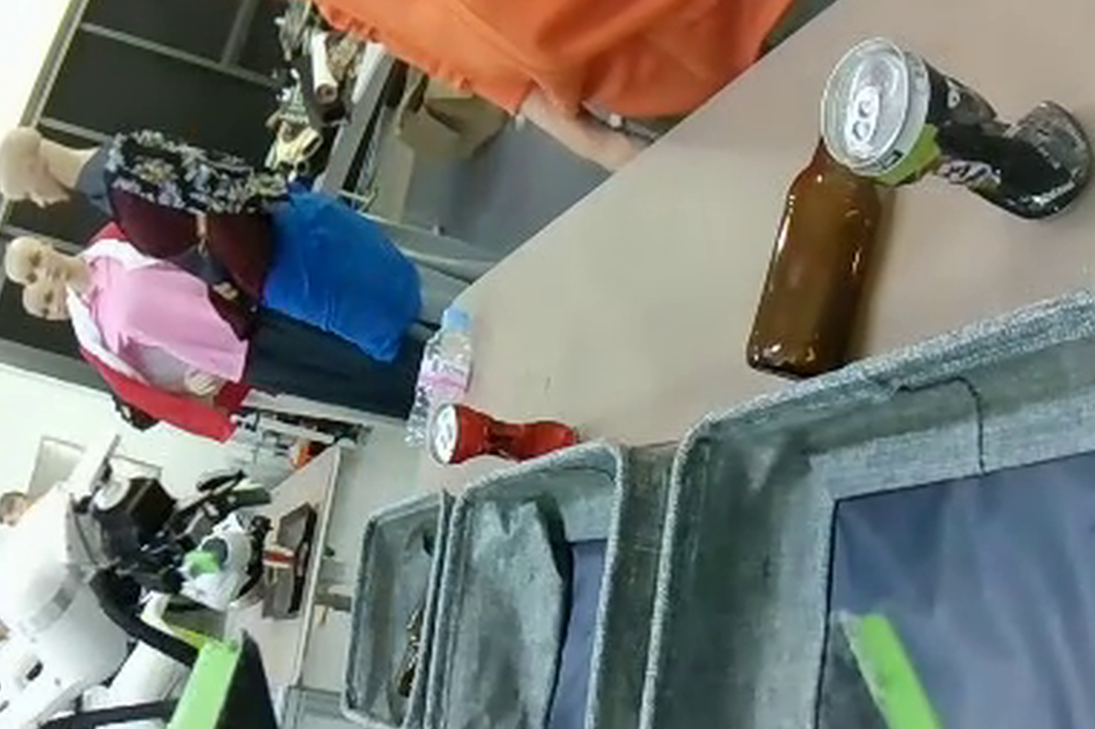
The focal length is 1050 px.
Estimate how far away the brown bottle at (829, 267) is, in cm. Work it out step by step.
True size ≈ 5.4 cm
Endpoints: (773, 253), (865, 276)
Apparent size = sqrt((865 - 773)^2 + (276 - 253)^2) = 95 px
Distance from the camera = focal length * true size / apparent size = 1050 * 5.4 / 95 = 59.7 cm
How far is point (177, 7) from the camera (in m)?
5.68
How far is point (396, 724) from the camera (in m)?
1.02
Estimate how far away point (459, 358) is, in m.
1.21
